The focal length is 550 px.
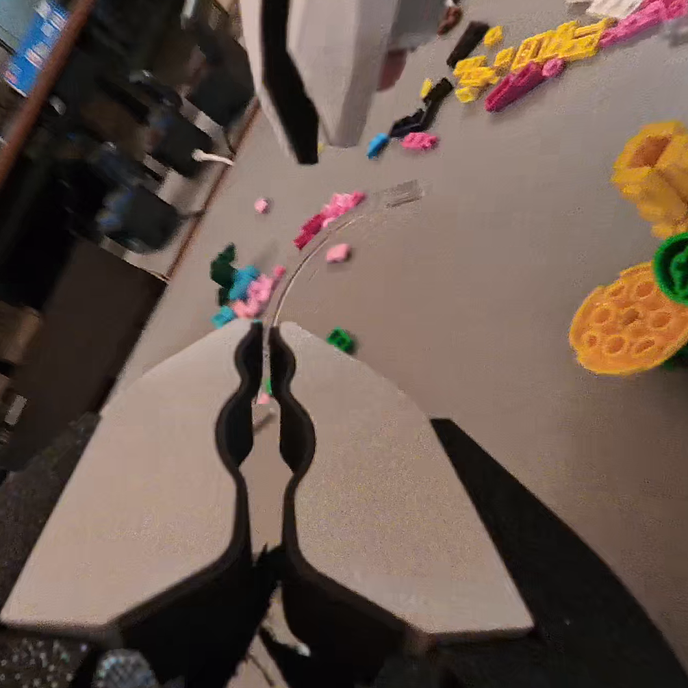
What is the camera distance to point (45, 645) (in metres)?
0.055

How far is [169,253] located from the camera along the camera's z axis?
1.677 ft

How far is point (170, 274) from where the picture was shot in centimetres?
49.8

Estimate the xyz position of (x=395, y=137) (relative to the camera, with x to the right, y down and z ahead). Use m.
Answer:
(0.022, -0.115, 0.325)

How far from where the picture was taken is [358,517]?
77 millimetres

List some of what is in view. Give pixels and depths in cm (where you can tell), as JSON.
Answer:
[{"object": "yellow disc", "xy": [628, 318], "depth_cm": 15.6}, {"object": "thin clear curved rod", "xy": [322, 244]}]

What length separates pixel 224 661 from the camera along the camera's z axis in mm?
226

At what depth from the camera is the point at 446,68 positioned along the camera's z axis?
0.319 metres

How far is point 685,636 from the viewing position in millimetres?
142

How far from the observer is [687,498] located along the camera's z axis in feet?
0.508
